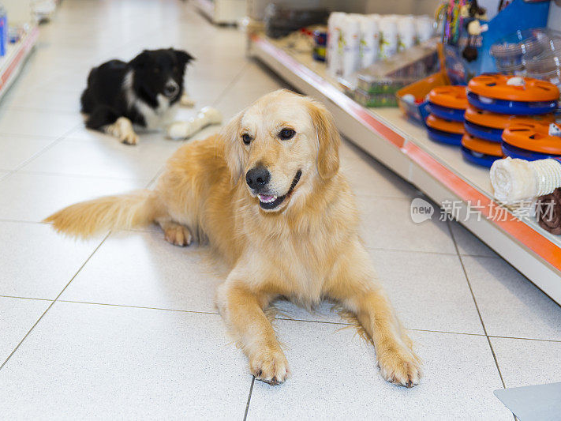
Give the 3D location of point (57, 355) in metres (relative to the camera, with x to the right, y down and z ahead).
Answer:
(-0.72, 0.47, 1.83)

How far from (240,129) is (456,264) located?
4.10 feet

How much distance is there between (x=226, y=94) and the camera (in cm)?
534

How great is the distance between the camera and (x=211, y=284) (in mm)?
2335

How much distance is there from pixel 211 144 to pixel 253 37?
4529mm

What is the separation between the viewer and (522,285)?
8.04 ft

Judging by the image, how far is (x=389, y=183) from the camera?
3519mm

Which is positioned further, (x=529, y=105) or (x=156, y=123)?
(x=156, y=123)

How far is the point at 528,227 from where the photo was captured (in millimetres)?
2230

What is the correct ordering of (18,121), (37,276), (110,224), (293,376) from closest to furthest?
(293,376) → (37,276) → (110,224) → (18,121)

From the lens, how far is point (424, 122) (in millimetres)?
3352

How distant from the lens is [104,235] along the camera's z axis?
8.79ft

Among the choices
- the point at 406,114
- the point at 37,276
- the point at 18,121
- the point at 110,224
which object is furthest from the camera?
the point at 18,121

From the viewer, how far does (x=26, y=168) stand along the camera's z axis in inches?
134

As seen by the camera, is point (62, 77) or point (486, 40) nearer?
point (486, 40)

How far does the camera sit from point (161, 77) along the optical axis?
4.10 metres

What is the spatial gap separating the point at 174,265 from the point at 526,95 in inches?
69.8

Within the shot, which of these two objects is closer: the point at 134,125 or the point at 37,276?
the point at 37,276

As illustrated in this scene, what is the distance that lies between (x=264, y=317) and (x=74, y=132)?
2.81 m

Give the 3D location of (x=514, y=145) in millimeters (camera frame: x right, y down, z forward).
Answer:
(976, -270, 2382)

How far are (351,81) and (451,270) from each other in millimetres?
2052

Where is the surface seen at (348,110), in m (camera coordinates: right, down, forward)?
(0.47, -0.68, 3.92)

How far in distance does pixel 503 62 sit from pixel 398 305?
174 centimetres
